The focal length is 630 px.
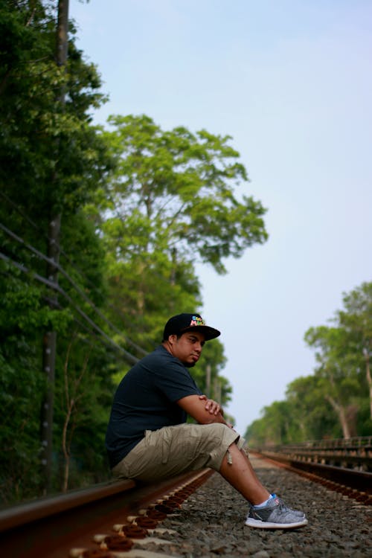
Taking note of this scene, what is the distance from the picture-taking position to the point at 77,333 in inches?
637

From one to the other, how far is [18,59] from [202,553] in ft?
29.3

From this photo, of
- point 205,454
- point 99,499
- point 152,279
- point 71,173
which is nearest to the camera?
point 99,499

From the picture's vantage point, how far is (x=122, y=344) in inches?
944

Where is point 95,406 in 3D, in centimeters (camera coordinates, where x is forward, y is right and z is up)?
(1766, -255, -359)

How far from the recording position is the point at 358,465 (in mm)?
15141

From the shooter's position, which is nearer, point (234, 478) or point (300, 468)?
point (234, 478)

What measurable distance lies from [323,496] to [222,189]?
73.1ft

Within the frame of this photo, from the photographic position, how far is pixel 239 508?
5477 millimetres

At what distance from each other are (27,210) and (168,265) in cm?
1172

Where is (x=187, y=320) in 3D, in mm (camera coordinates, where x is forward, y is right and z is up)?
(4215, 8, -278)

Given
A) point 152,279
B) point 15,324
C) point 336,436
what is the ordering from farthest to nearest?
point 336,436 > point 152,279 > point 15,324

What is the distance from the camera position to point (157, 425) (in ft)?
13.4

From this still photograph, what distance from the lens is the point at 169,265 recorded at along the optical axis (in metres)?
24.9

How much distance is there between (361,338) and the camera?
70500 mm

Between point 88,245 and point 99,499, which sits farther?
point 88,245

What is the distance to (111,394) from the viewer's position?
66.7ft

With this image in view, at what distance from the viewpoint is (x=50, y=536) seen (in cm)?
242

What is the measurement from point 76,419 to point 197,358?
1074 centimetres

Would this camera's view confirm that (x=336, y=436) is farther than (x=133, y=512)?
Yes

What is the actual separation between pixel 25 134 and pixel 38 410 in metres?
6.59

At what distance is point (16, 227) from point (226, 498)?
29.3 ft

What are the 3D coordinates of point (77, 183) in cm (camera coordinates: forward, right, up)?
(1245, -216, 190)
